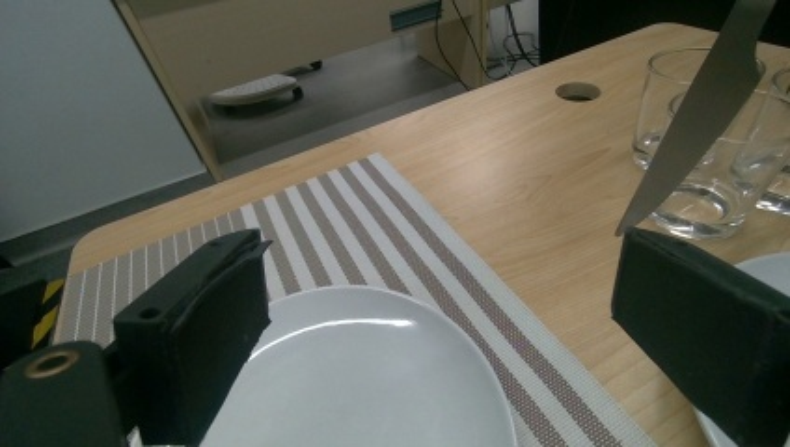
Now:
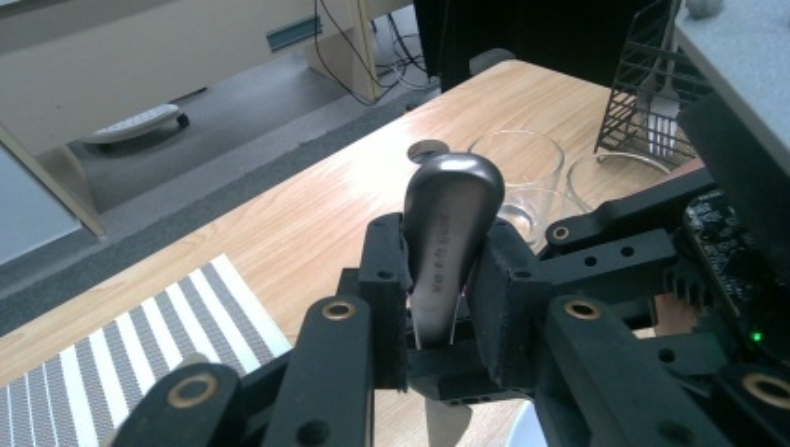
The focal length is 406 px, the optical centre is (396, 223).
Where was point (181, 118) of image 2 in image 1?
[296, 90]
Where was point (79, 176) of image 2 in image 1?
[207, 129]
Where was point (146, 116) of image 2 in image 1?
[268, 84]
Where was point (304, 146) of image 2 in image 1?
hidden
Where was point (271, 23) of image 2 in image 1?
[395, 3]
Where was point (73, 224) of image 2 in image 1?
[200, 167]
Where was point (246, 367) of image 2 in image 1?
[406, 235]
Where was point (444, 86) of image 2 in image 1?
hidden
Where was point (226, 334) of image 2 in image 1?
[385, 209]
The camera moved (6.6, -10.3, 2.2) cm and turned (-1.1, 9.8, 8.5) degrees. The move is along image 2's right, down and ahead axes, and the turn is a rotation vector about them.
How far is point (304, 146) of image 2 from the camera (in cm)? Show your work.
Match in image 1: hidden, so can't triangulate
Depth by eye: about 157.7 cm
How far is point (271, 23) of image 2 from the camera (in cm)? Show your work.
Match in image 1: (395, 3)
Lens distortion: small
Corrected for the turn = (395, 3) rotated by (1.1, -9.8, -8.5) degrees = (290, -4)
Disparity in y = -4 - 23 = -27 px
Pixels from centre = -4 - 223 = -227 px
Depth = (focal length * move down - pixels from centre * move ahead) / disparity = (406 * (-10.3) - (-227) * 2.2) / (-27) = (-4181.8 - (-499.4)) / (-27) = -3682.4 / (-27) = 136.4 cm
